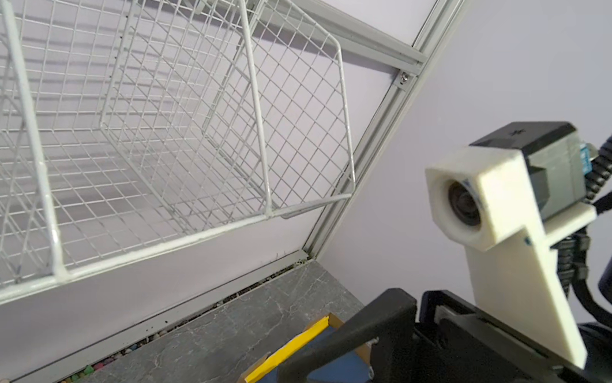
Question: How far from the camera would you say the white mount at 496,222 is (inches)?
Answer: The camera is 5.5 inches from the white mount at 496,222.

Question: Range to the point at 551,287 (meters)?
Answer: Its depth is about 0.147 meters.

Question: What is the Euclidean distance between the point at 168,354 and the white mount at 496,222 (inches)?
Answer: Around 16.8 inches.

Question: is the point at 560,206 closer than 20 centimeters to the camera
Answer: Yes.

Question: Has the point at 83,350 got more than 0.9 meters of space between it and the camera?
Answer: No.

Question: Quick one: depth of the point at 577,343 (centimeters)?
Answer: Close to 15.0 centimeters.

